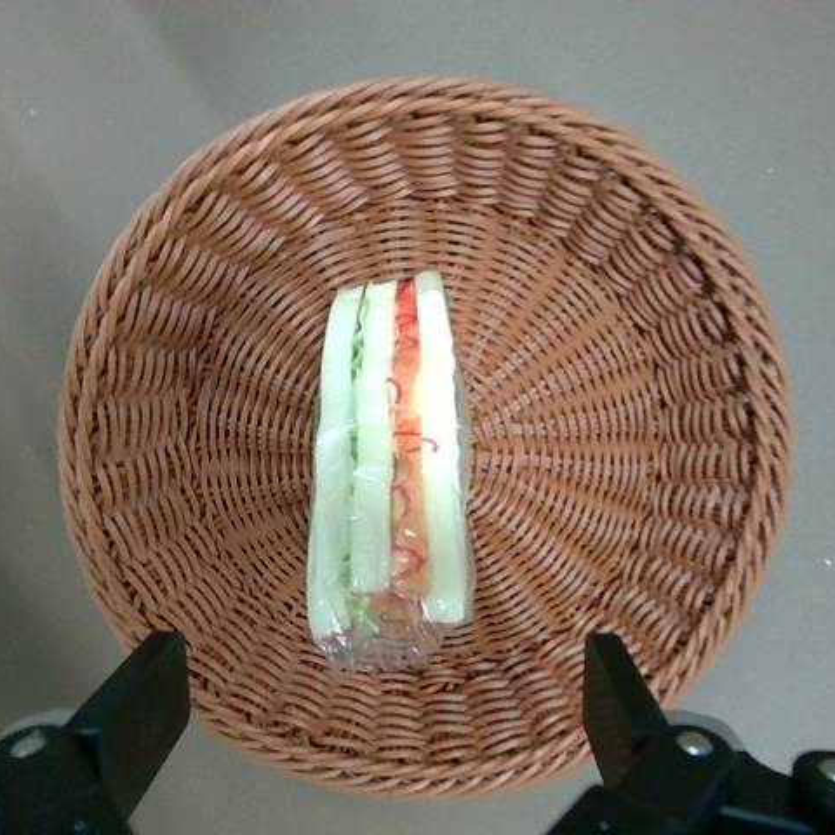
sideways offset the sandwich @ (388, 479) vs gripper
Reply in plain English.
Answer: About 0.5 centimetres left, I think.
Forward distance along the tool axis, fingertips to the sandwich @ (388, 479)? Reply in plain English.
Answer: The sandwich @ (388, 479) is 6.4 centimetres ahead.
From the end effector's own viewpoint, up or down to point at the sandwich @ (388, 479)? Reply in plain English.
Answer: The gripper should go up.
